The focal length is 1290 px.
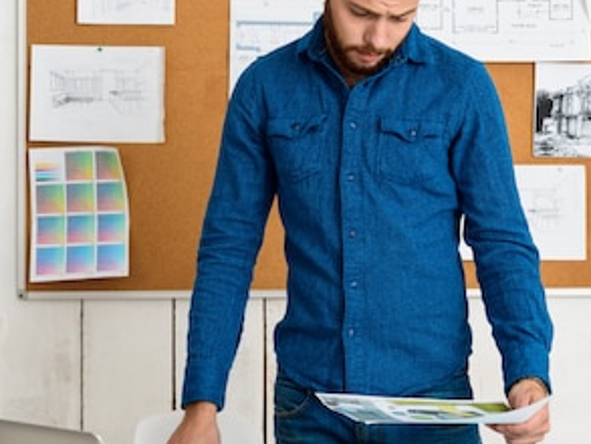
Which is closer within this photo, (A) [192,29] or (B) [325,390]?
(B) [325,390]

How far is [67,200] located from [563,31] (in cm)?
114

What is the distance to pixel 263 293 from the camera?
9.17 ft

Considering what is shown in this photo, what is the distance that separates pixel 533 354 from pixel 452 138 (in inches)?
13.8

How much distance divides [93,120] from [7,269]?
370 mm

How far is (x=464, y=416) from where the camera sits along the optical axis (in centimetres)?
149

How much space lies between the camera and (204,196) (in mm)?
2803

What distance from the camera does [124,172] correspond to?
2.80 metres

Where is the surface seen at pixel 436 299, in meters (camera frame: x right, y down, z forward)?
(0.21, 0.12, 1.95)

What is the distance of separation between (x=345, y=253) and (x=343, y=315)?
9 cm

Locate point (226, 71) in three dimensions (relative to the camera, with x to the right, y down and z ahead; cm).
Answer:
(-15, -33, 280)

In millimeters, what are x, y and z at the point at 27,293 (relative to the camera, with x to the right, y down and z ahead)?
(-571, 152, 2802)

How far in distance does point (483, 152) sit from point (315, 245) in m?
0.29

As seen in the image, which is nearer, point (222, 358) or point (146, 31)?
point (222, 358)

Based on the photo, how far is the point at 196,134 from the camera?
280 cm

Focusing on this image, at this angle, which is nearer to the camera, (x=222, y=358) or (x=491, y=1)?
(x=222, y=358)

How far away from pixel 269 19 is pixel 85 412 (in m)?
0.93

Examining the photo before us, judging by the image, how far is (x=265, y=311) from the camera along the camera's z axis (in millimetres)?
2812

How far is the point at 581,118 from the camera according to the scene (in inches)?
110

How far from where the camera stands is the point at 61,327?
282 centimetres

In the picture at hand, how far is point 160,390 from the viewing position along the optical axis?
2.82 metres
